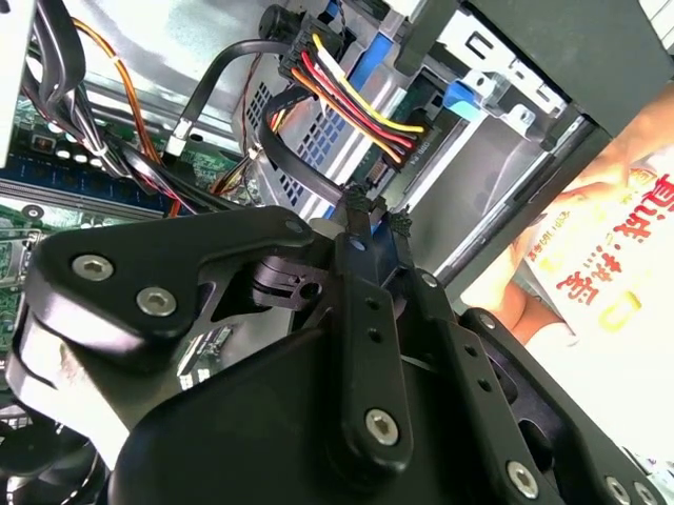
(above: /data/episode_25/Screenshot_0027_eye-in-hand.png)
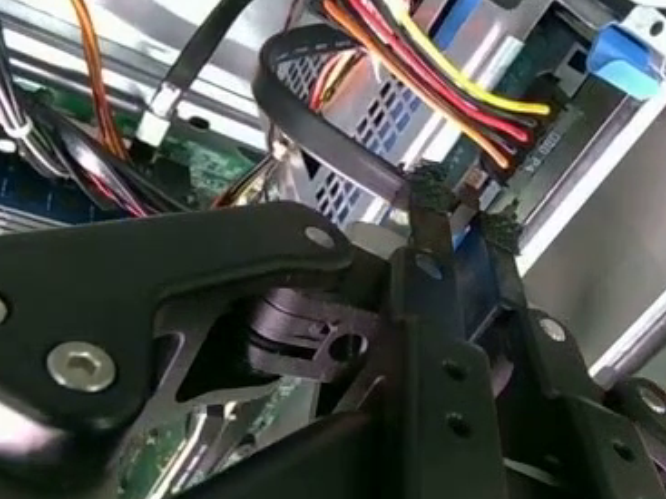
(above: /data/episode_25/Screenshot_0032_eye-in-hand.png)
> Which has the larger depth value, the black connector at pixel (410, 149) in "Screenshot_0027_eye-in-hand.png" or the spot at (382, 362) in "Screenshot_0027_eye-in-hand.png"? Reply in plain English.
The black connector at pixel (410, 149) in "Screenshot_0027_eye-in-hand.png", I'd say.
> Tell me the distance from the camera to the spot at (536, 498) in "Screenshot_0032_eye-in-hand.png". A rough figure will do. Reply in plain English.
85 mm.
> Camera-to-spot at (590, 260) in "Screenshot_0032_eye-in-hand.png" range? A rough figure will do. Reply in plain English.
250 mm from the camera.
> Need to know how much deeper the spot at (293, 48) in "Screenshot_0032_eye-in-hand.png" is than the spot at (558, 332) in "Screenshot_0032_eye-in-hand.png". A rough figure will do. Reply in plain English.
51 mm behind.
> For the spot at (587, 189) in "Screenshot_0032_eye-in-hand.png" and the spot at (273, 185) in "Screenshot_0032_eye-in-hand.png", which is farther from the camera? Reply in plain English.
Probably the spot at (273, 185) in "Screenshot_0032_eye-in-hand.png".
